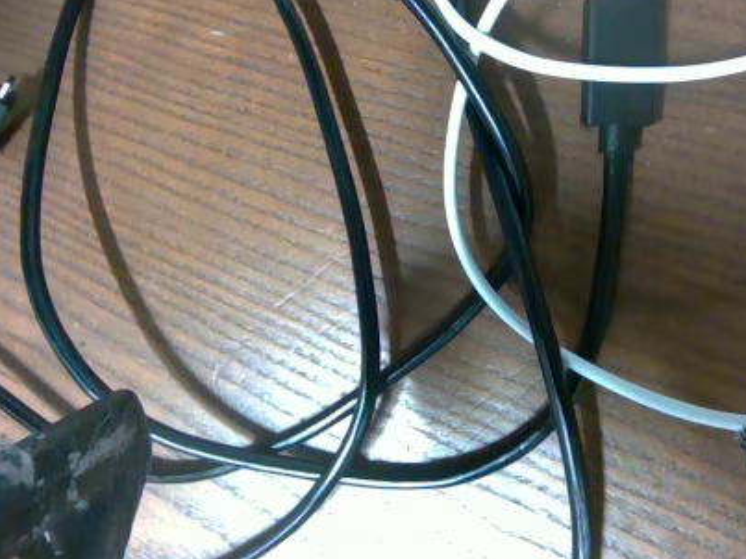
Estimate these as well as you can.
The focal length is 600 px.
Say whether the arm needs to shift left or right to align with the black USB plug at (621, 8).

Right

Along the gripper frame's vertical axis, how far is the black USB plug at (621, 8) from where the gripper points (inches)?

Up 2.5 inches

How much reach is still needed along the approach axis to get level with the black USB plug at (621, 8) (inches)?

About 2.5 inches

